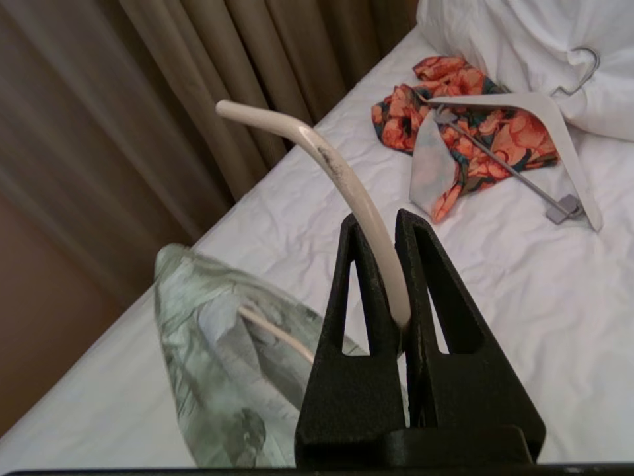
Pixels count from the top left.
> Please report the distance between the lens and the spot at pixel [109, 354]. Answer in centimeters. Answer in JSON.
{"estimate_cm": 72.3}
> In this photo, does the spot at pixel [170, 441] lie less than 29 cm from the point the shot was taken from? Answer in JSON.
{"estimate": false}
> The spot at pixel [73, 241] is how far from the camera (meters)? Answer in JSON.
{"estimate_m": 1.457}
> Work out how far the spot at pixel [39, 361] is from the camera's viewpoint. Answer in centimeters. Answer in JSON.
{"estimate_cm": 148.5}
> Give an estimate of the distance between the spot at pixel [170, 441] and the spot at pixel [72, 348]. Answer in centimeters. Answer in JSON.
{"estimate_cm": 117.8}
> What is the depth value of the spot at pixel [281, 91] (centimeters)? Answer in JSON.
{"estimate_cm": 166.4}
